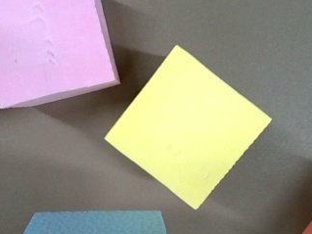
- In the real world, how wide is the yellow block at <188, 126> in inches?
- approx. 2.4 inches
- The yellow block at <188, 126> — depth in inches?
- approx. 7.6 inches
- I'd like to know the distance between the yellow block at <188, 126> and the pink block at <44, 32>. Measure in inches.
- approx. 3.4 inches
